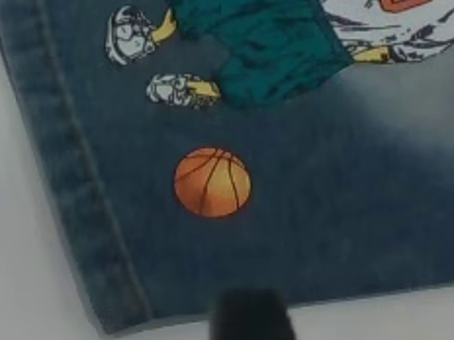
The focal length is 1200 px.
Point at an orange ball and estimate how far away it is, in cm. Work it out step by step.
Pixel: (210, 176)
Edges: (175, 183), (249, 183)
Size in the image = 249 − 175 = 74 px
True size ≈ 2.6 cm
Distance = focal length × true size / size in the image = 1200 × 2.6 / 74 = 42.2 cm
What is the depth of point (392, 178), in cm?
42.9
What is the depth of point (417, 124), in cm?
44.1
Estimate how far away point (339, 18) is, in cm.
45.0
